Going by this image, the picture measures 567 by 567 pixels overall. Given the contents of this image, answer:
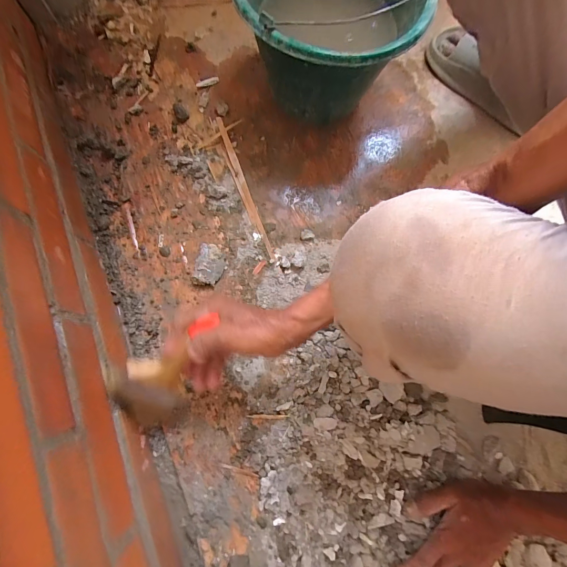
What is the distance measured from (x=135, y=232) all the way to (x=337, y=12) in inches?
18.92

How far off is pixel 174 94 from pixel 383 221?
0.553 m

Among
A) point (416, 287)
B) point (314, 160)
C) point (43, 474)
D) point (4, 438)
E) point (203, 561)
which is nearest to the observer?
point (416, 287)

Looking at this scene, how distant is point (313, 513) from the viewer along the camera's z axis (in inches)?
16.89

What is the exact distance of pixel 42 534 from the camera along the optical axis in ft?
0.776

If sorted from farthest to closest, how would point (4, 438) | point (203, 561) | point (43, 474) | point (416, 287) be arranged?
point (203, 561) → point (43, 474) → point (4, 438) → point (416, 287)

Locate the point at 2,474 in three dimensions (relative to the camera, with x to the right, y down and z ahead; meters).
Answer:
(-0.190, 0.129, 0.216)

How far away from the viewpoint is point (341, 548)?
1.369 feet

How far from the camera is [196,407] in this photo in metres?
0.464

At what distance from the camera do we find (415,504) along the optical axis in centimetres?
41.9

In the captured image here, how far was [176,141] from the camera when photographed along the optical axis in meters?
0.552

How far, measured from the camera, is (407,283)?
6.74 inches

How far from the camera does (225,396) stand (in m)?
0.466

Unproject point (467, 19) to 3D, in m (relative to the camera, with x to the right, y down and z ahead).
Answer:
(0.175, -0.251, 0.304)

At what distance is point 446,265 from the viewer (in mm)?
167

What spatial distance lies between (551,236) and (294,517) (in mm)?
442

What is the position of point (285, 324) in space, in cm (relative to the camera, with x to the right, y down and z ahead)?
(0.2, 4.3, 32.9)

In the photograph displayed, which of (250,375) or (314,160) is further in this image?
(314,160)

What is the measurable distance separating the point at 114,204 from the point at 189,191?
122 mm

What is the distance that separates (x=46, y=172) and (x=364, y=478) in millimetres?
608

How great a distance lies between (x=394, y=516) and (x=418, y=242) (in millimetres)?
429

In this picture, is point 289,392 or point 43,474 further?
point 289,392

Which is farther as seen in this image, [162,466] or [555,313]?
[162,466]
